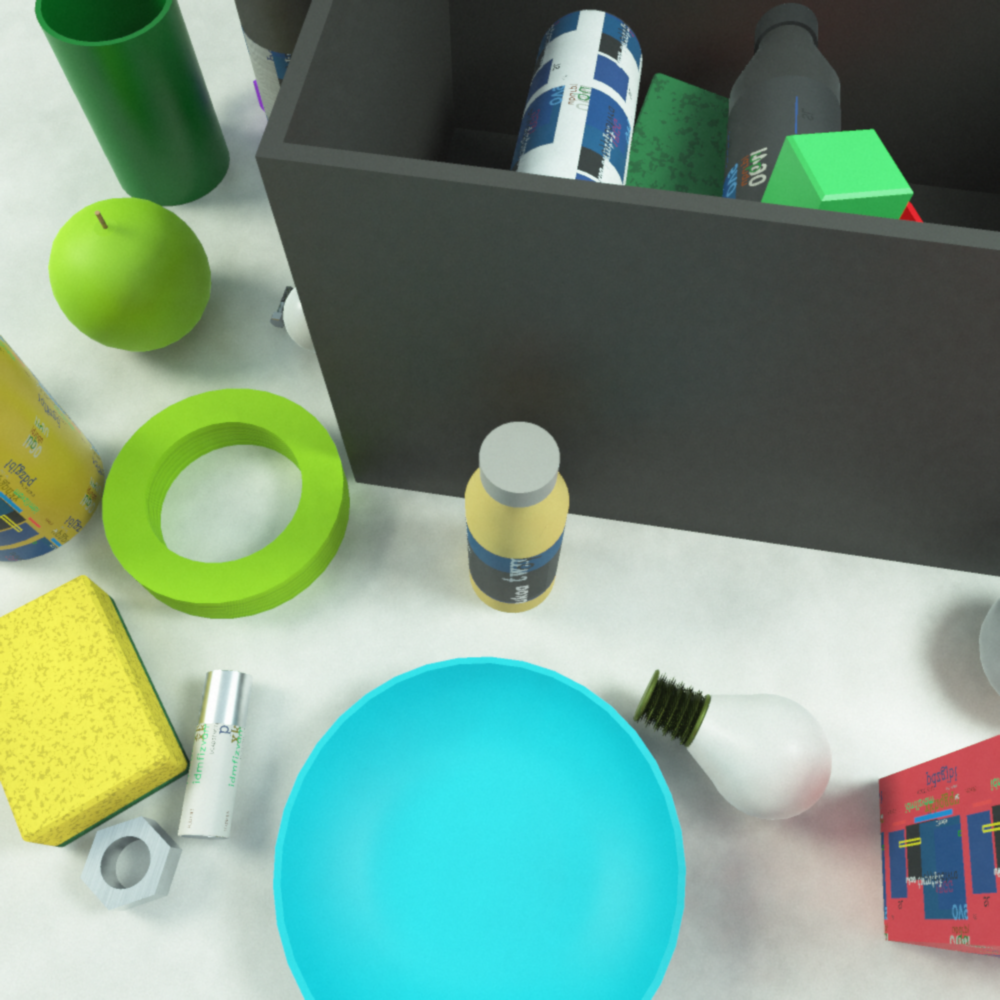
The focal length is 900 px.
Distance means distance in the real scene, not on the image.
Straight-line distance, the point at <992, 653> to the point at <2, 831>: 44 centimetres.
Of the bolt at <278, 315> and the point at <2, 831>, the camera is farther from the bolt at <278, 315>.
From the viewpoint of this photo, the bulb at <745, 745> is 37 centimetres away.
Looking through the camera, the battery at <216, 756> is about 39 centimetres away.
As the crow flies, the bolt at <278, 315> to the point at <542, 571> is 22 centimetres.
